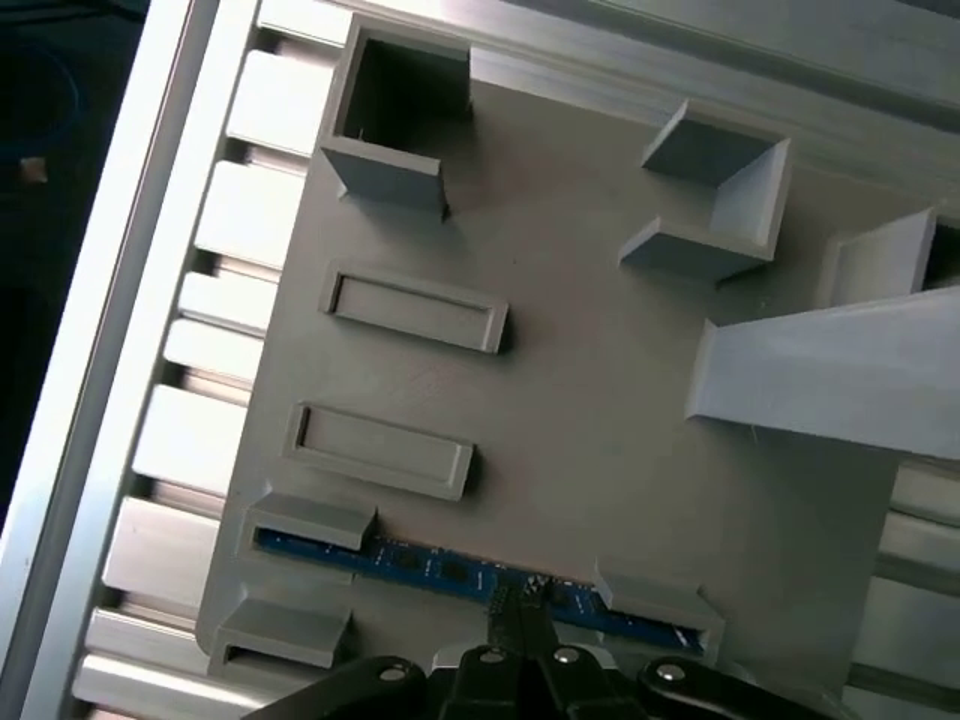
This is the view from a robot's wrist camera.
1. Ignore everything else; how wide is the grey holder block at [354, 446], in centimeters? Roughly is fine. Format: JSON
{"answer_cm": 2}
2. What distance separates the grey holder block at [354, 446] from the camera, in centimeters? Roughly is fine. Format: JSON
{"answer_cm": 19}
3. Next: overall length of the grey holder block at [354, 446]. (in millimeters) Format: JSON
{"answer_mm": 57}
